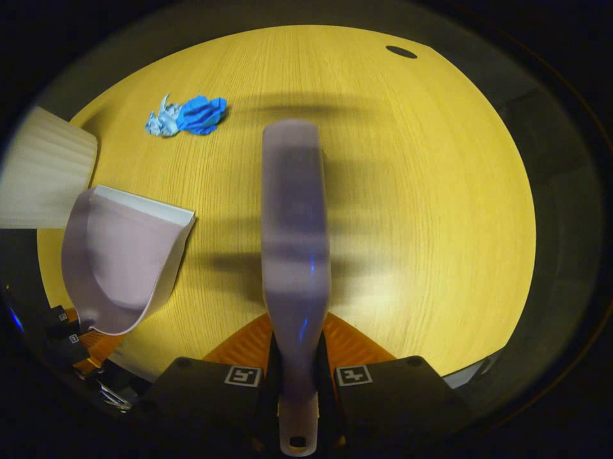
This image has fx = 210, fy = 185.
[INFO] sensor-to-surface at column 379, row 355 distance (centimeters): 7.8
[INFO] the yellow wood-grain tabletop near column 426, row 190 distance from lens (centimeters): 14.7
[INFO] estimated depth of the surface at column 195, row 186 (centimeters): 14.6
